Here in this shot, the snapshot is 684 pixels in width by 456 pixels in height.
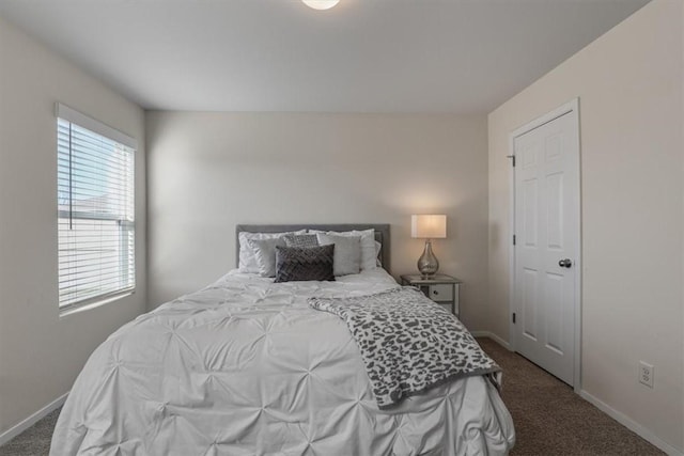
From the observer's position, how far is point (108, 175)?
123 inches

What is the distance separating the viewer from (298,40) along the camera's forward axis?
2320 mm

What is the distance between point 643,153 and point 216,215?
11.6ft

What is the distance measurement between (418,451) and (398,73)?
8.38ft

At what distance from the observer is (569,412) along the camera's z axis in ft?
7.43

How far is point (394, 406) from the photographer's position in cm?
146

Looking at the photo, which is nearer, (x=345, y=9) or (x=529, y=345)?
(x=345, y=9)

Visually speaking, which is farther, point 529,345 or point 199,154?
point 199,154

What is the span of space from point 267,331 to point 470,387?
91cm

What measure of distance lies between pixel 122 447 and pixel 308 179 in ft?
9.16

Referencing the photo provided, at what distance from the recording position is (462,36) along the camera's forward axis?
7.52 ft

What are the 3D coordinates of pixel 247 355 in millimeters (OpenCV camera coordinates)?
(-410, 552, 1534)

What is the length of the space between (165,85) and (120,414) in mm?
2626

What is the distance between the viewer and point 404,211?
385 centimetres

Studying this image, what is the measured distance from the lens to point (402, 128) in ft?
12.6

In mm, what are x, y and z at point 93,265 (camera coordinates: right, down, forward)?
(-2046, 308, 2912)

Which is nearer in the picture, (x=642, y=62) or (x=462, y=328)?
(x=462, y=328)

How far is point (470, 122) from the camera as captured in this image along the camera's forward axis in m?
3.90

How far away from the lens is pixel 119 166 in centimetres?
329

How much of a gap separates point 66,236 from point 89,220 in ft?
1.00

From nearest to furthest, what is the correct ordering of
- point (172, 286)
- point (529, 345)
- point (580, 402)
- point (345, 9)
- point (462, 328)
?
point (462, 328), point (345, 9), point (580, 402), point (529, 345), point (172, 286)

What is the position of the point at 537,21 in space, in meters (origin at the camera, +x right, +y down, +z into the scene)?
(1.18, -1.25, 2.14)

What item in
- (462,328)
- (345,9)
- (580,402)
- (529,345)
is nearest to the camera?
(462,328)
